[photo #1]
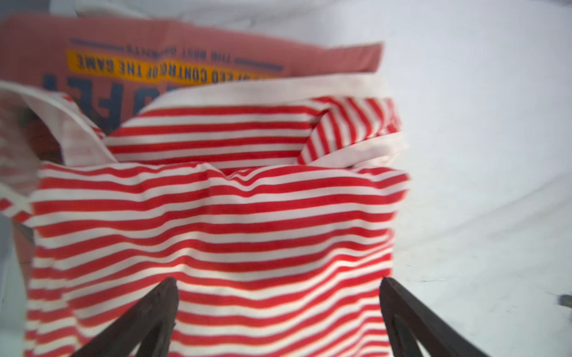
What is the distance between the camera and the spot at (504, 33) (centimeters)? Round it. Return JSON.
{"estimate_cm": 19}
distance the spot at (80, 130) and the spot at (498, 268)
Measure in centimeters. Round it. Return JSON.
{"estimate_cm": 34}
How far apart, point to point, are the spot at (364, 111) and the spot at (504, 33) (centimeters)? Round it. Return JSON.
{"estimate_cm": 20}
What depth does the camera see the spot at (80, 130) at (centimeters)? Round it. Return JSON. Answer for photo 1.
{"estimate_cm": 10}
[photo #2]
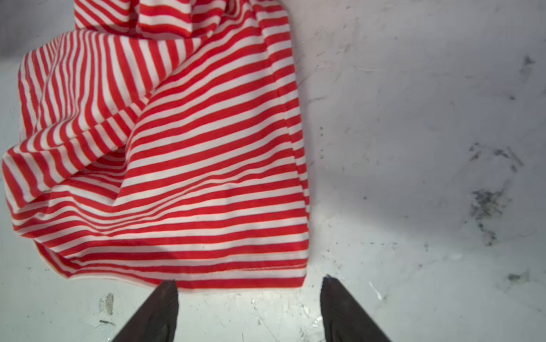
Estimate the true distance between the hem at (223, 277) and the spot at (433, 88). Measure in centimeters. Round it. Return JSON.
{"estimate_cm": 17}
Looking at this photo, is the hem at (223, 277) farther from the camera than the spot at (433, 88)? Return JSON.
{"estimate": true}
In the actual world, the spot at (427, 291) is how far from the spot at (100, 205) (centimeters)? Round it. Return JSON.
{"estimate_cm": 20}
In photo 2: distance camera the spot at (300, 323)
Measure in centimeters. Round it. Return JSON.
{"estimate_cm": 17}
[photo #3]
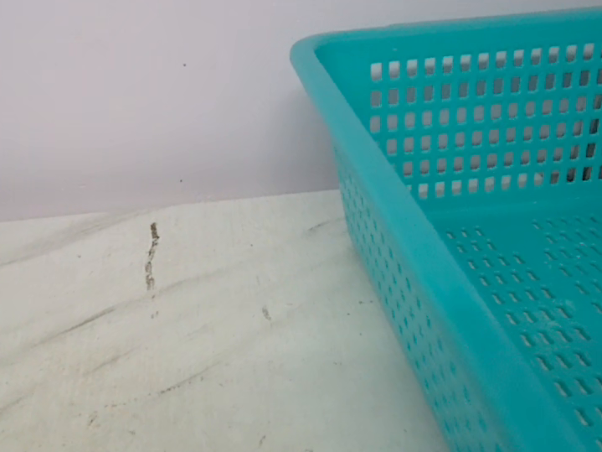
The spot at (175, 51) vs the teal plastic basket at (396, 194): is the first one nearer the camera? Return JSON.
{"estimate": false}
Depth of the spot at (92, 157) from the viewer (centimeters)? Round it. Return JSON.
{"estimate_cm": 40}
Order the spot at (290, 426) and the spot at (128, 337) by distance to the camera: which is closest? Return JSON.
{"estimate": "spot at (290, 426)"}
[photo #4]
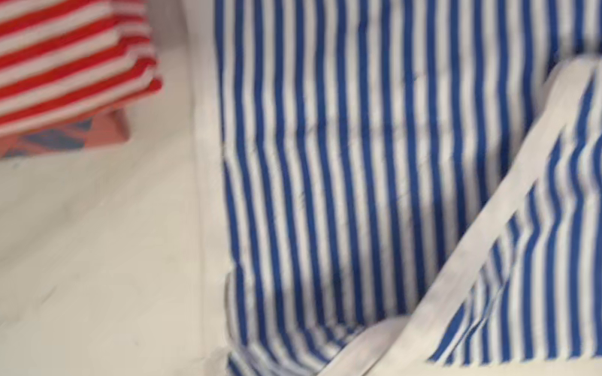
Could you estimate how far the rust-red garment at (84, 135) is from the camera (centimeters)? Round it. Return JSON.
{"estimate_cm": 23}
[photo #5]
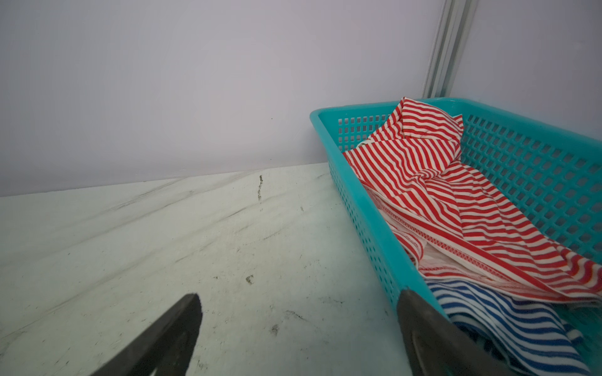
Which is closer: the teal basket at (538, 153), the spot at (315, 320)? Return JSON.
{"estimate": "spot at (315, 320)"}
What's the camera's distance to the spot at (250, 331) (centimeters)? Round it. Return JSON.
{"estimate_cm": 19}
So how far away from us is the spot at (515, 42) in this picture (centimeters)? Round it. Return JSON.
{"estimate_cm": 27}
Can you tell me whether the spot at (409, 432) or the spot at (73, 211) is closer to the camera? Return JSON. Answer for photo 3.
{"estimate": "spot at (409, 432)"}
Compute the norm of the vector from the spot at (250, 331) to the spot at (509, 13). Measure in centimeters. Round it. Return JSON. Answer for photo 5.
{"estimate_cm": 46}
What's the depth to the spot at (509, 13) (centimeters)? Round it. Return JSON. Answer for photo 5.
{"estimate_cm": 27}
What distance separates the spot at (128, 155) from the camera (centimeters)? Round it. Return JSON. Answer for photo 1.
{"estimate_cm": 11}
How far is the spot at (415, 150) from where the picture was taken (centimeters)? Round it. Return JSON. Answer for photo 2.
{"estimate_cm": 15}
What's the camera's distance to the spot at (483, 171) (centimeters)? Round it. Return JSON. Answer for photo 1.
{"estimate_cm": 19}
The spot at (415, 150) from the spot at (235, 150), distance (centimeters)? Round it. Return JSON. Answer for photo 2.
{"estimate_cm": 10}
